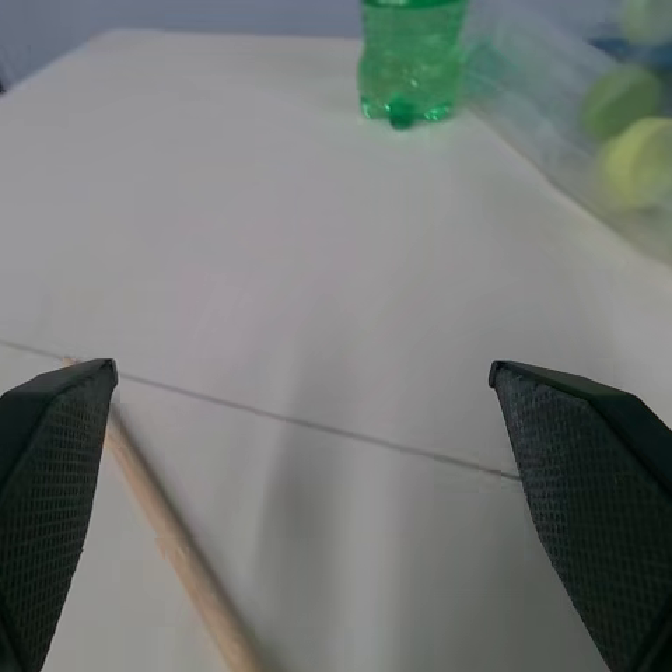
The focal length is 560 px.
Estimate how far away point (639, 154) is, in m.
0.230
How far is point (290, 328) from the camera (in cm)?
22.8
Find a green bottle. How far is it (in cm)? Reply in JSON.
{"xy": [412, 59], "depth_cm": 31.7}
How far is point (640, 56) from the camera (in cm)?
25.1
